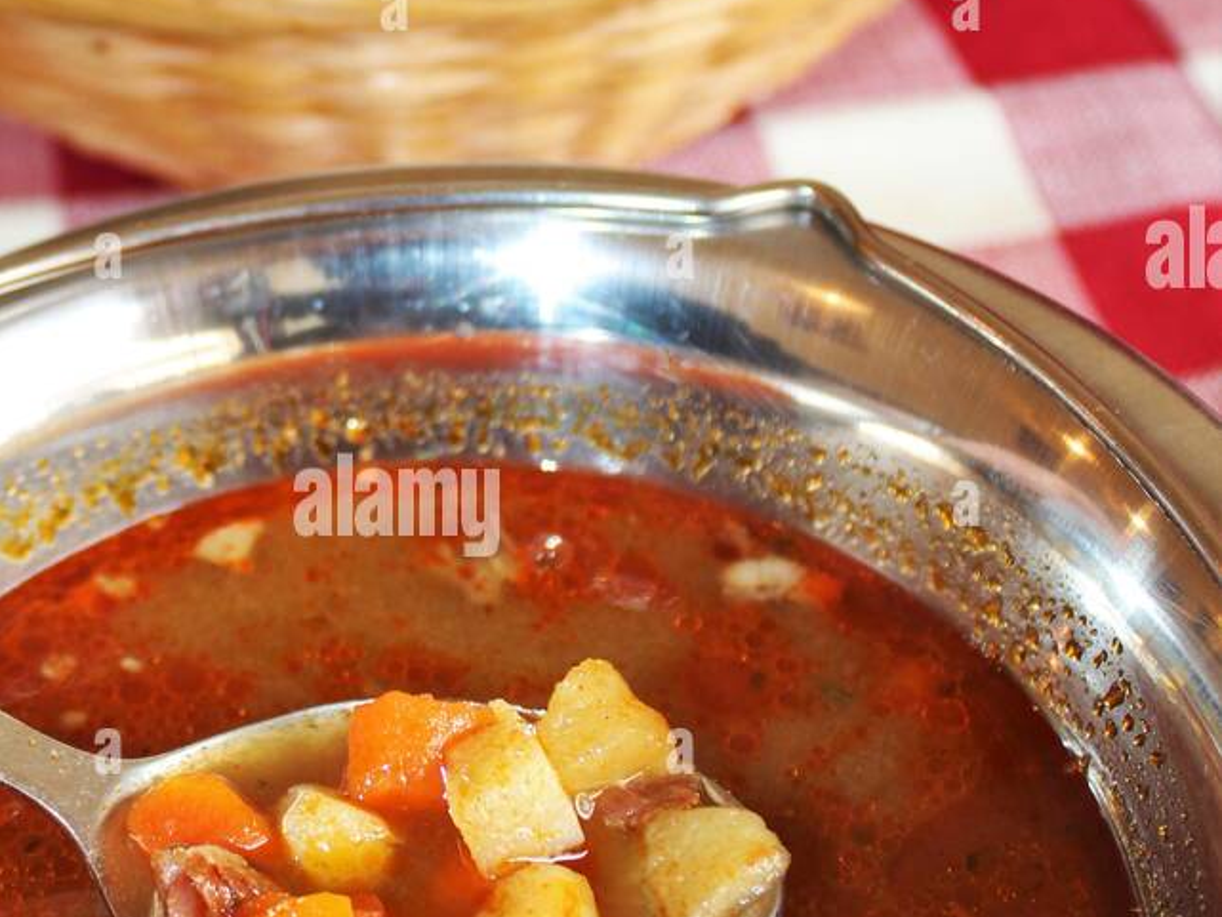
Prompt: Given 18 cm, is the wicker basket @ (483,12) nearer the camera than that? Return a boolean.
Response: false

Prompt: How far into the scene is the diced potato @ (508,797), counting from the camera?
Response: about 35.7 cm

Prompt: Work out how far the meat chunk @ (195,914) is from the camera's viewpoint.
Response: about 35.0 cm

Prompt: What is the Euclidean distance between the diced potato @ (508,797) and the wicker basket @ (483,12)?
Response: about 12.3 cm

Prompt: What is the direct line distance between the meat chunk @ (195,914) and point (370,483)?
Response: about 8.2 cm

